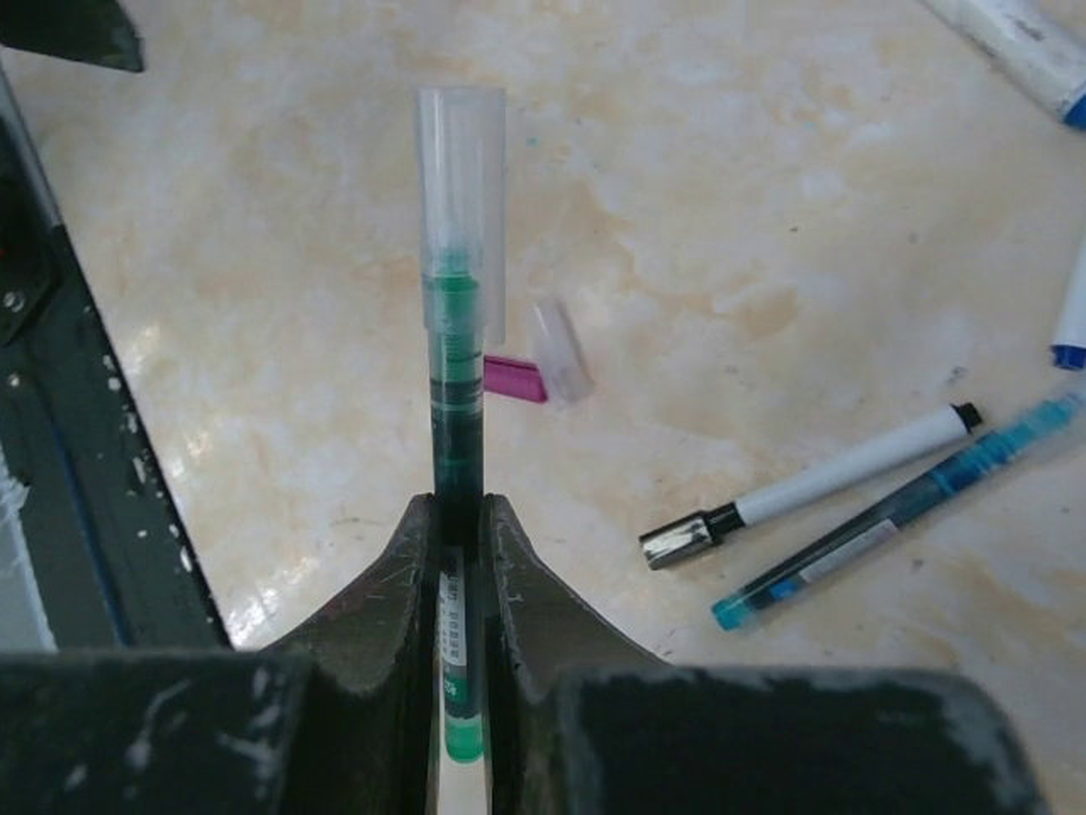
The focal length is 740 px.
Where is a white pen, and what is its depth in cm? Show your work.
Pixel: (688, 535)
Endpoints: (644, 555), (980, 414)
Apparent size = √((980 − 644)² + (555 − 414)²) = 364 px
Real size ≈ 10.5 cm
Distance = focal length × real size ÷ apparent size = 740 × 10.5 ÷ 364 = 21.3 cm
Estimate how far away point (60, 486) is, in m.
0.44
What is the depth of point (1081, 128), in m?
0.20
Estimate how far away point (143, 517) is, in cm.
39.8
